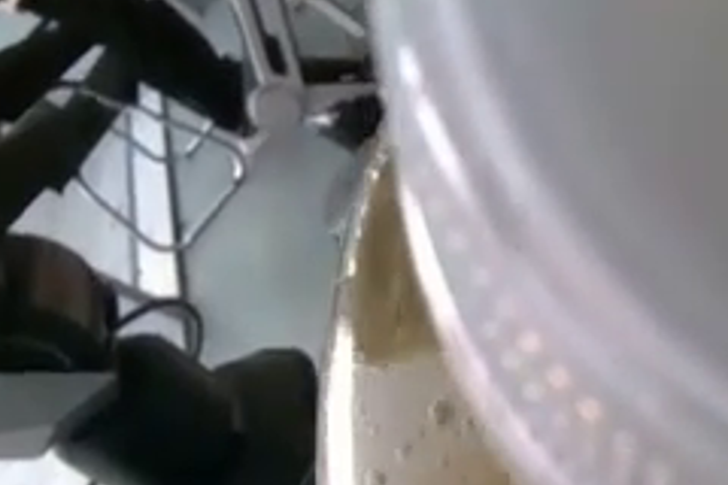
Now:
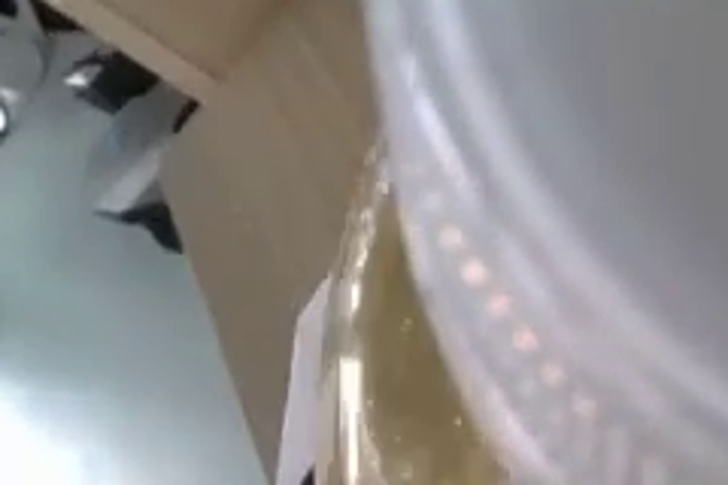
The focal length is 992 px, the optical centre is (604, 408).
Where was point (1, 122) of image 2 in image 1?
[238, 172]
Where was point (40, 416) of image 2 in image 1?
hidden
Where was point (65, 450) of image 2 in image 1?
hidden
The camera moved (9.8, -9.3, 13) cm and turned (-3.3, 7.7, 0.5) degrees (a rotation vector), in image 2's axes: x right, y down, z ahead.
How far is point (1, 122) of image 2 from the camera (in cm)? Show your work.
In image 1: (238, 172)
Lens distortion: too large to triangulate
Depth ~ 246.4 cm
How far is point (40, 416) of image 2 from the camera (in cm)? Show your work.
In image 1: hidden, so can't triangulate
Depth ~ 195.6 cm
